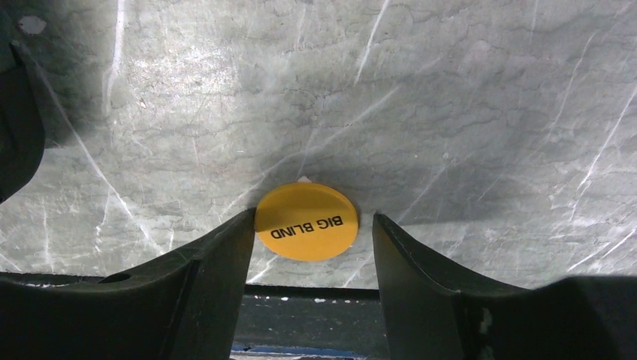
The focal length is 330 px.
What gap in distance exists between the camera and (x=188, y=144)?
129mm

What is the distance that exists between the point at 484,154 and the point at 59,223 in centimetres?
19.9

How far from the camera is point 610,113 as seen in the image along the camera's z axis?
116 mm

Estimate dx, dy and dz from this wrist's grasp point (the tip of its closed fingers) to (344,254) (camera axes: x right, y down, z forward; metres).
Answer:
(0.016, 0.020, 0.017)

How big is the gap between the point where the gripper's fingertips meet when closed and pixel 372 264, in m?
0.046

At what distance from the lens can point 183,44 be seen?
10.6 cm

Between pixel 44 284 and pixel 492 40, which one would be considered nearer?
pixel 492 40

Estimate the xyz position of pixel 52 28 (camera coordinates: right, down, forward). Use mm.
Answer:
(-88, -49, 105)

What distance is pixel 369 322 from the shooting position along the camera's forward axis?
0.668 feet

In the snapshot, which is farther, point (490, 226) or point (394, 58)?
point (490, 226)

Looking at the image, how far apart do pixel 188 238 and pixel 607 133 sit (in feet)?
0.609

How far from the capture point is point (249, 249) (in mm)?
142

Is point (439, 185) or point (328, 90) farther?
point (439, 185)

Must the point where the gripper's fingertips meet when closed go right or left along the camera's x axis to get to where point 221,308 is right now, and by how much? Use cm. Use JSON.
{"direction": "left", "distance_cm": 2.7}

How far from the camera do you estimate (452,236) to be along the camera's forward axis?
6.15 inches

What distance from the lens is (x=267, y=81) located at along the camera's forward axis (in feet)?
0.371

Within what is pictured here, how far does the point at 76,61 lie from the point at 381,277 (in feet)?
0.433

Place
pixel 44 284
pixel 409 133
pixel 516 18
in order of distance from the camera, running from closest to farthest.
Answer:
pixel 516 18, pixel 409 133, pixel 44 284

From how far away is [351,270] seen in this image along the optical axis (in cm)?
17.4

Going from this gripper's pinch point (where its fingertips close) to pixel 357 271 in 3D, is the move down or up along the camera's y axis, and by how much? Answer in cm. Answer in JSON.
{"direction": "down", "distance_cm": 3.1}

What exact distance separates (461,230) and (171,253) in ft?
0.408

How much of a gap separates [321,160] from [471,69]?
0.207ft

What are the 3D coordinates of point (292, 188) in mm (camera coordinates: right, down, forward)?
(-14, 4, 138)

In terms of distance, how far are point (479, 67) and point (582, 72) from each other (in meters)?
0.035

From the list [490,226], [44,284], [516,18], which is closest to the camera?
[516,18]

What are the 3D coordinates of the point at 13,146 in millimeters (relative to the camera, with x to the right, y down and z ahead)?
(-100, -10, 103)

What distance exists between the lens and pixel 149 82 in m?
0.115
